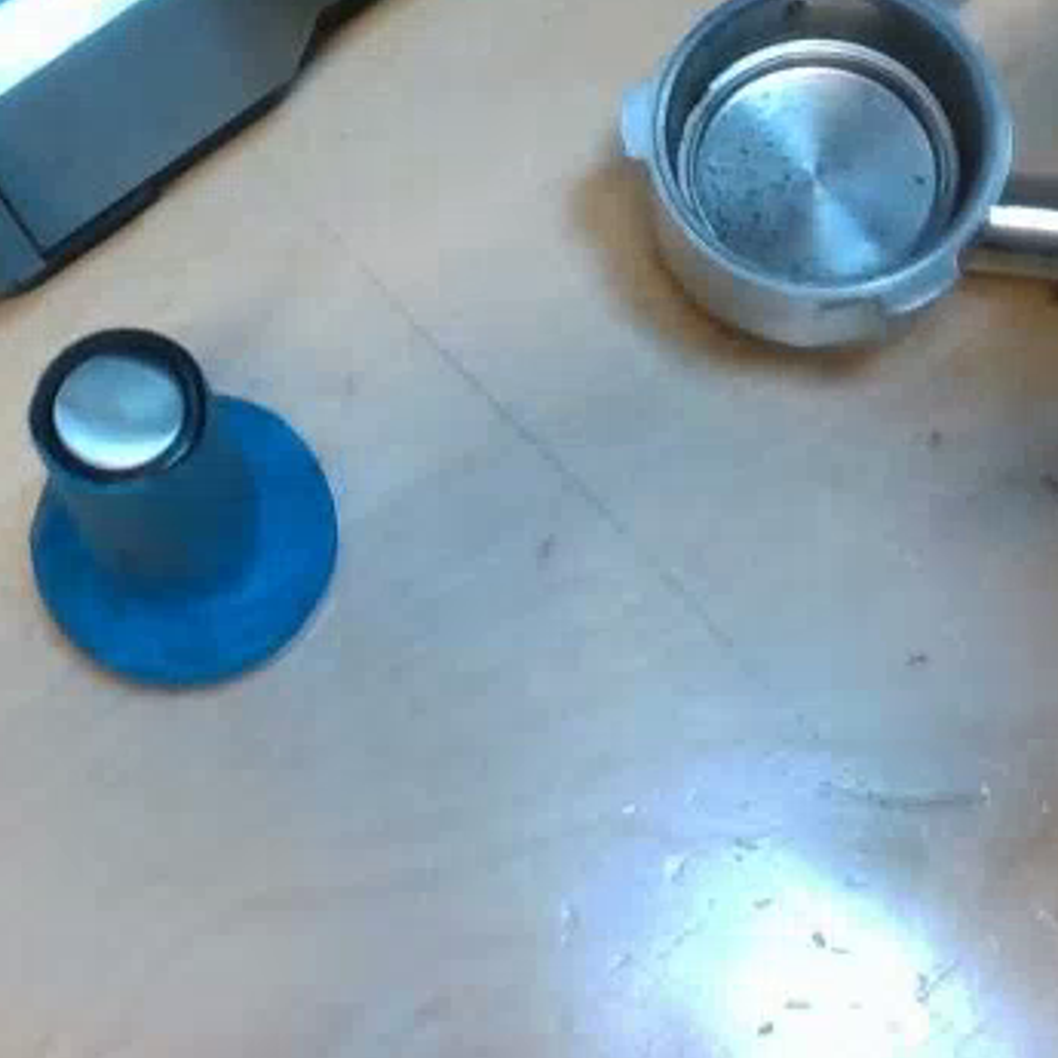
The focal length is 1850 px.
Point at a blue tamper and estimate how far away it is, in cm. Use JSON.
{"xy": [185, 532], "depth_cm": 27.7}
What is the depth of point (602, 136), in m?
0.35
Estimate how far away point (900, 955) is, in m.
0.30
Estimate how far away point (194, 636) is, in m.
0.30
